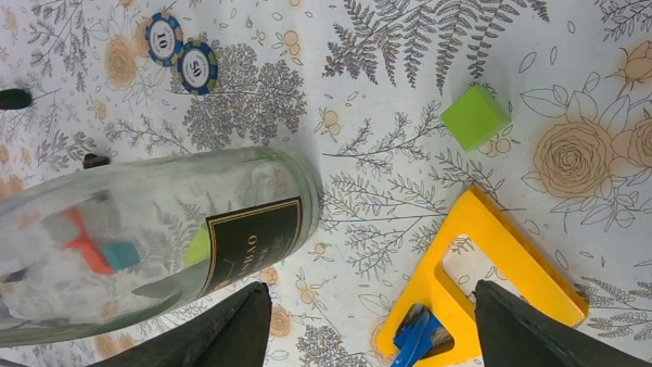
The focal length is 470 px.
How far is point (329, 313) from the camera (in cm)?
35.5
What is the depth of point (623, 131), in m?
0.239
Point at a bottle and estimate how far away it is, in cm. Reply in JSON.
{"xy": [122, 238], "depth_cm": 20.6}
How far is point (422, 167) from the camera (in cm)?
29.3
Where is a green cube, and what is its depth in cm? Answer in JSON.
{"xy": [476, 117], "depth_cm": 24.7}
